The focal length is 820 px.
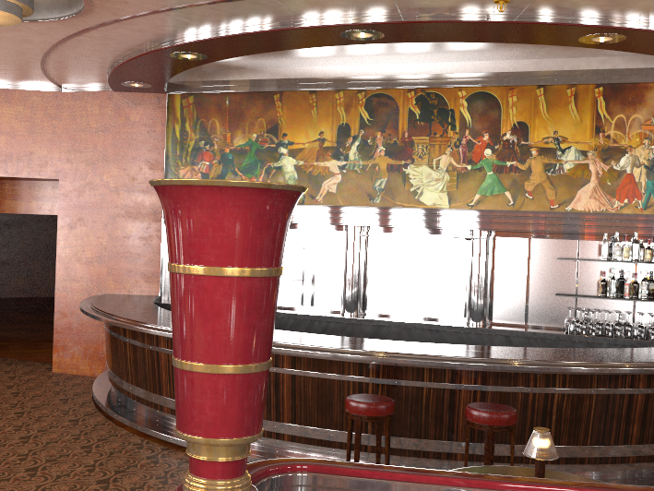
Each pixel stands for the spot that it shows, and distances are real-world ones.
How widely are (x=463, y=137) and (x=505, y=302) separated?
1.85 metres

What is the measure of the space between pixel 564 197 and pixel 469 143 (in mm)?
1148

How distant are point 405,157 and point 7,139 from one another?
497cm

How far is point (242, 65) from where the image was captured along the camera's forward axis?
9.43m

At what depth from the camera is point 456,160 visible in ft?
29.6

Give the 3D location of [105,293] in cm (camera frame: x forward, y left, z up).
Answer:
(994, 273, -60)

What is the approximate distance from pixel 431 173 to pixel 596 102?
1827mm

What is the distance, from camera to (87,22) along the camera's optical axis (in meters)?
6.81

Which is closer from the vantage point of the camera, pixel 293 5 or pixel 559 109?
pixel 293 5

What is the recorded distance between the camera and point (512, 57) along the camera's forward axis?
8652 millimetres

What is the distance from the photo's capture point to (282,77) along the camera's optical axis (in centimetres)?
954

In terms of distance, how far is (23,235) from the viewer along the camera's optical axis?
20.3 meters

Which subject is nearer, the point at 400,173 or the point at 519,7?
the point at 519,7

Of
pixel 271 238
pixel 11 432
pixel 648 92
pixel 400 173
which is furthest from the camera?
pixel 400 173

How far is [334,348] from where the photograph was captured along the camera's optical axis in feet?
20.3

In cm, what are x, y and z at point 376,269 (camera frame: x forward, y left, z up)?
(949, -57, -27)

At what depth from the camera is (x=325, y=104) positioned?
9.45m

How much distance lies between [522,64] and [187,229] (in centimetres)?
750

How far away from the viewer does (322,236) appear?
968cm

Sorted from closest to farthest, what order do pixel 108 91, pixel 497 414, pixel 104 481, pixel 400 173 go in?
pixel 497 414 < pixel 104 481 < pixel 400 173 < pixel 108 91

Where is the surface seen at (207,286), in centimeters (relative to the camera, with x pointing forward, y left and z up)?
(187, 28, -9)

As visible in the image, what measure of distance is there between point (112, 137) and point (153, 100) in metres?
0.68
